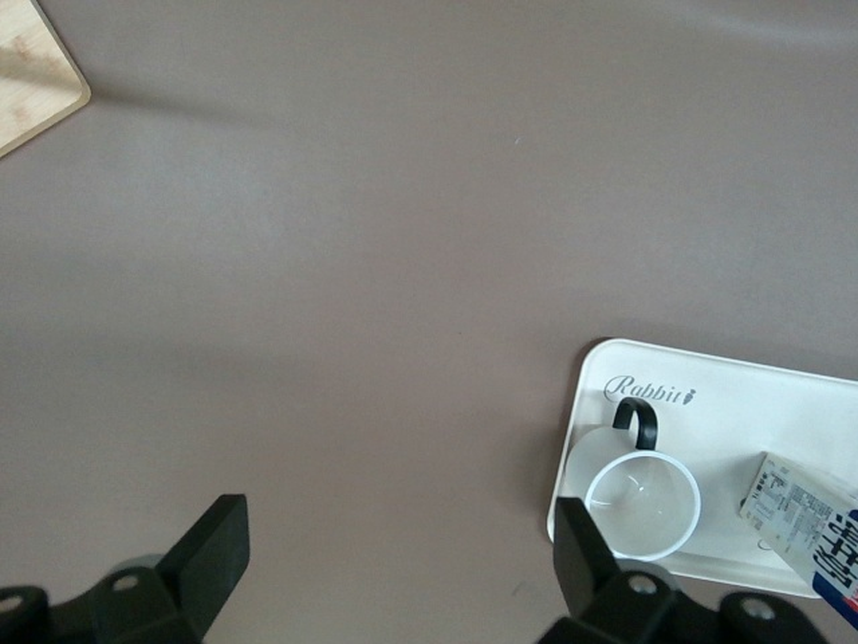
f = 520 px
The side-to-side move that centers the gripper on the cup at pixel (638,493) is two hundred thirteen millimetres right.
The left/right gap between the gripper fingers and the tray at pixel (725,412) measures two hundred ninety-four millimetres right.
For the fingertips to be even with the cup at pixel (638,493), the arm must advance three hundred thirty-six millimetres.
